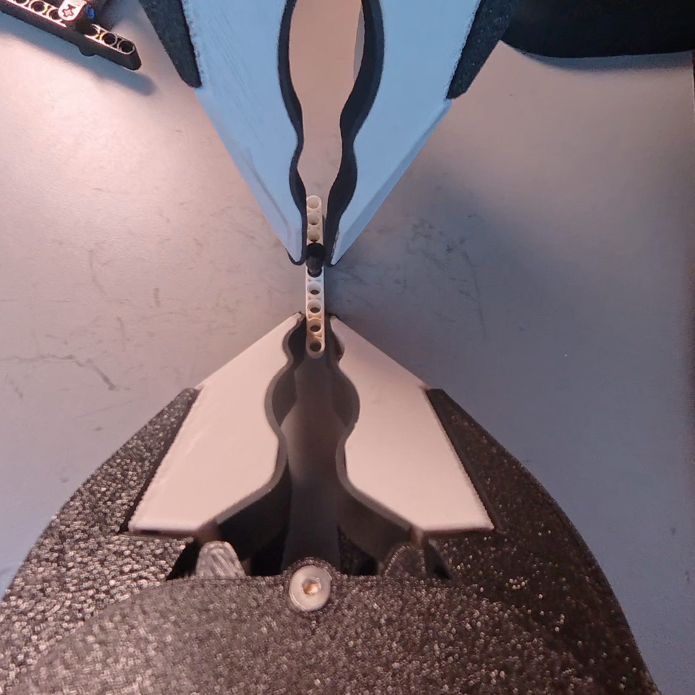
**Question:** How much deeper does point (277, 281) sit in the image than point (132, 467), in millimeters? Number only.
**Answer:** 86

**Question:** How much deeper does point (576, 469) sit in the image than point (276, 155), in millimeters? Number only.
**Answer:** 63

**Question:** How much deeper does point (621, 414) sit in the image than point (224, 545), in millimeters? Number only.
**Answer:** 116

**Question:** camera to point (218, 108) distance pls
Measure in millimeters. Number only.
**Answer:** 89

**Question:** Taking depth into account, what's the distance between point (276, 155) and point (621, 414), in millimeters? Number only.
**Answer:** 182

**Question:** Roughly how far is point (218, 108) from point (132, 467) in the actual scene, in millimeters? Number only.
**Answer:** 86

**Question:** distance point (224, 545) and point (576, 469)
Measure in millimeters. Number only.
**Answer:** 160

